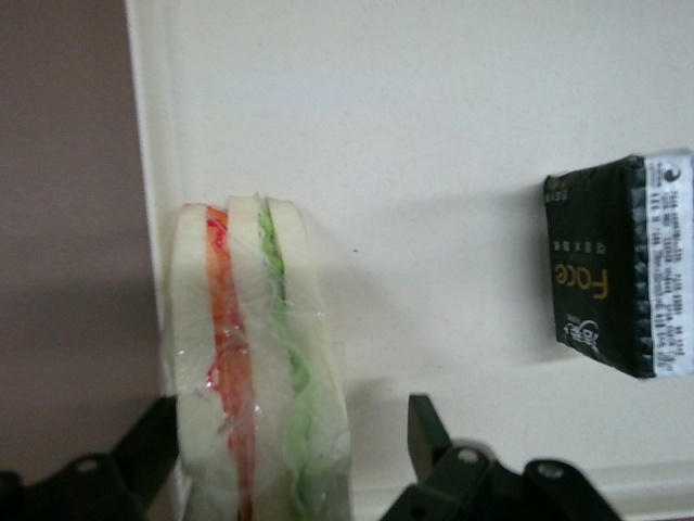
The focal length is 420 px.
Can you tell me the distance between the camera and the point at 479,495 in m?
0.096

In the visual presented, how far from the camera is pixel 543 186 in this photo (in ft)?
0.598

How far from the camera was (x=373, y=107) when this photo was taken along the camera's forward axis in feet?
0.595

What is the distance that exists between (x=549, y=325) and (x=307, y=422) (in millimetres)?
125

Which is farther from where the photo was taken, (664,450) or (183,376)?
(664,450)

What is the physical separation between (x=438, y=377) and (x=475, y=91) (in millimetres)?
127

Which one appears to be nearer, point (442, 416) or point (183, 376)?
point (183, 376)

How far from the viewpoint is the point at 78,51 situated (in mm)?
176

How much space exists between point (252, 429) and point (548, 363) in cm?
13.9

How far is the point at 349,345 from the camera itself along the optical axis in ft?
0.618

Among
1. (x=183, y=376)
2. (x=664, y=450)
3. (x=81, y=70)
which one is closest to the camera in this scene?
(x=183, y=376)

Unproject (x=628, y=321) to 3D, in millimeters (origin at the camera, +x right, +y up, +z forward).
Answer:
(92, -18, 138)

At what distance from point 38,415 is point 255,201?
0.445 feet

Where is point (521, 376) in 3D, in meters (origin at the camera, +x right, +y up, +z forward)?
(0.078, -0.050, 0.192)

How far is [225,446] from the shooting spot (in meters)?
0.118

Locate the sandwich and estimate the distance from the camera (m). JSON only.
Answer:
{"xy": [255, 358], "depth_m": 0.130}

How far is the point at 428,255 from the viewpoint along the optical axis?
0.613 ft

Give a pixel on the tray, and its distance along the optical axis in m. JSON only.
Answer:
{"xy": [434, 130], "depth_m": 0.183}

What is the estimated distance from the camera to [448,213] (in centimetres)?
18.6
